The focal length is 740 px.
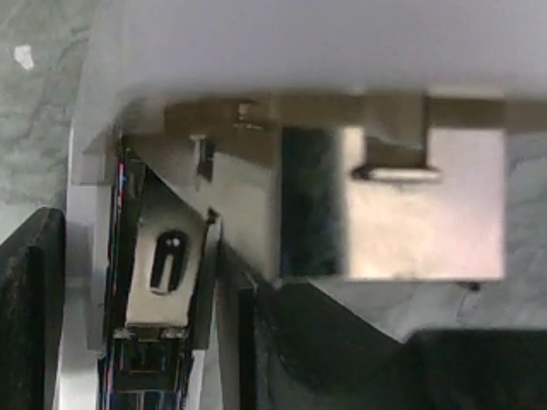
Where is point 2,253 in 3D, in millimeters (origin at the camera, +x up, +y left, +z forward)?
(-8, 44, 117)

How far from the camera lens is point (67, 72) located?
14.4cm

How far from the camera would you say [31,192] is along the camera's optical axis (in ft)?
0.490

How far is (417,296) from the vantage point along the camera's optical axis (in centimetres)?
17.5

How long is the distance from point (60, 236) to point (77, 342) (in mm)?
22

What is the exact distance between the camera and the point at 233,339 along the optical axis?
11.3 cm

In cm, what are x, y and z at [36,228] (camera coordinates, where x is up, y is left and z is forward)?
(-0.4, 4.4, 13.4)

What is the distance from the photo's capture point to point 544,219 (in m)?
0.176

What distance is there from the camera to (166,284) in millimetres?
134

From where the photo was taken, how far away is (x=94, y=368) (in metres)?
0.150

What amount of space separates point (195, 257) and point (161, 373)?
2.5cm

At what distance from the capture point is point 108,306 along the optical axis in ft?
0.452

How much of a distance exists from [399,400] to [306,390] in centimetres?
1.6

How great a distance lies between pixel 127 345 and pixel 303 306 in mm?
54

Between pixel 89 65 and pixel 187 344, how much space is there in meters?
0.056

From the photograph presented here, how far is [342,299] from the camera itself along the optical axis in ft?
0.563

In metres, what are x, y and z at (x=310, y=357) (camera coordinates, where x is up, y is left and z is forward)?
(-0.015, -0.003, 0.078)
